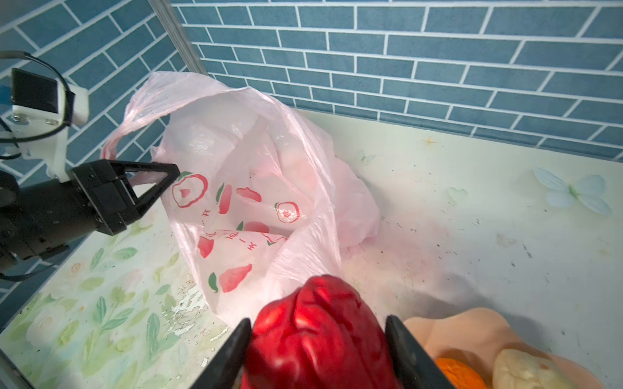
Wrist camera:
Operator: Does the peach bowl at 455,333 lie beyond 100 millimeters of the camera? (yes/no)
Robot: Yes
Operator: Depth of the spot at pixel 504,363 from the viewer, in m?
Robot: About 0.236 meters
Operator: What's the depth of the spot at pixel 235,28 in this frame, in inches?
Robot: About 21.4 inches
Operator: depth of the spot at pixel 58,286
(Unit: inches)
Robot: About 17.6 inches
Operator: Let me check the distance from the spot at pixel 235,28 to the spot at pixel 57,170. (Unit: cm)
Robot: About 51.8 centimeters
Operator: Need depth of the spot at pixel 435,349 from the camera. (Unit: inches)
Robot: About 11.2 inches
